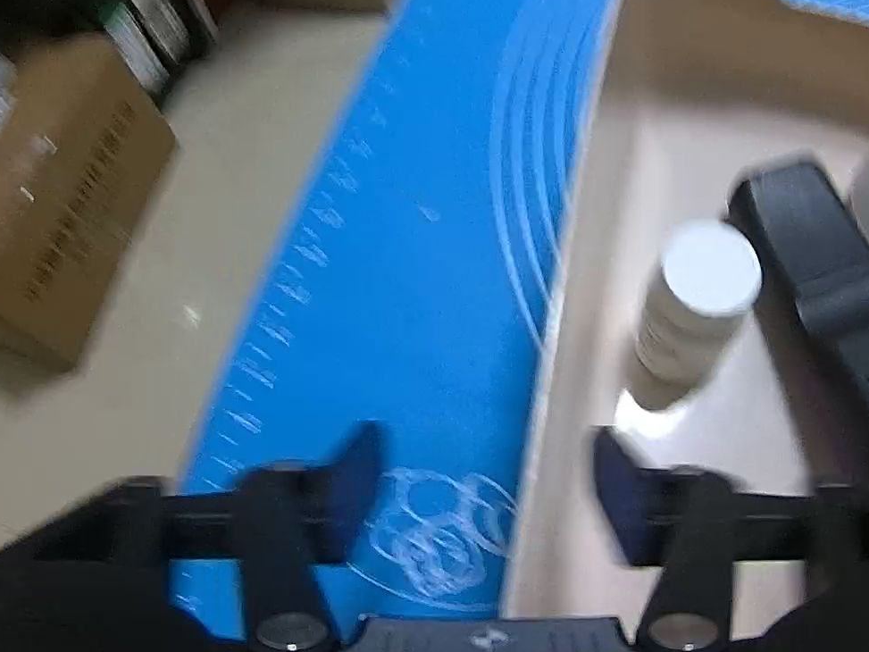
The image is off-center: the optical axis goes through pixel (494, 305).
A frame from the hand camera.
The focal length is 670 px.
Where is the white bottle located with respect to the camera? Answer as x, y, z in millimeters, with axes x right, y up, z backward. (63, -11, -202)
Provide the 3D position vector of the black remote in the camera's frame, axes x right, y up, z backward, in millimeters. (135, -21, -219)
